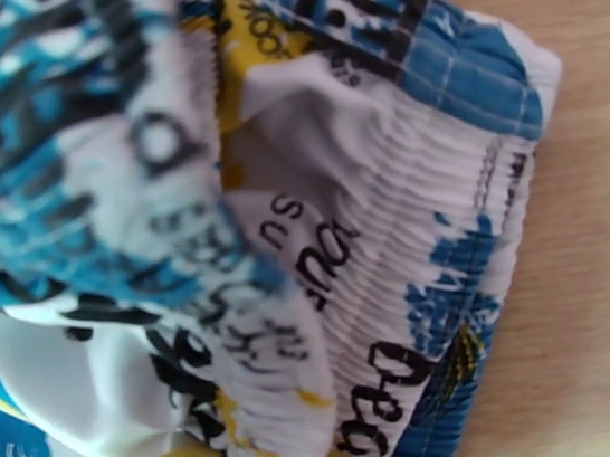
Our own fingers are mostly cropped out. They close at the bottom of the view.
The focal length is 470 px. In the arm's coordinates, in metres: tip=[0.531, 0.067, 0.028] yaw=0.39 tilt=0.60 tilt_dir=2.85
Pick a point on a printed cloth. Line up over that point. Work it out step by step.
Printed cloth: at (246, 168)
Going straight down, the gripper lands at: (288, 419)
Error right in the picture ≈ 0.005 m (measured in the arm's xy plane; from this camera angle, the point appears left of the landing spot)
Error up in the picture ≈ 0.059 m
Picture right, in the arm's axes = (cos(yaw), sin(yaw)) = (cos(0.39), sin(0.39)) = (0.925, 0.380)
Picture up, in the arm's axes = (-sin(yaw), cos(yaw)) = (-0.380, 0.925)
Move = error right × picture right + error up × picture up = 0.005 × (0.925, 0.380) + 0.059 × (-0.380, 0.925) = (-0.018, 0.056) m
Target = tip + move = (0.531, 0.067) + (-0.018, 0.056) = (0.513, 0.123) m
Distance to move = √((-0.018)² + 0.056²) = 0.059 m
Lined up already (within 0.02 m)? 0.059 ≥ 0.02, so no
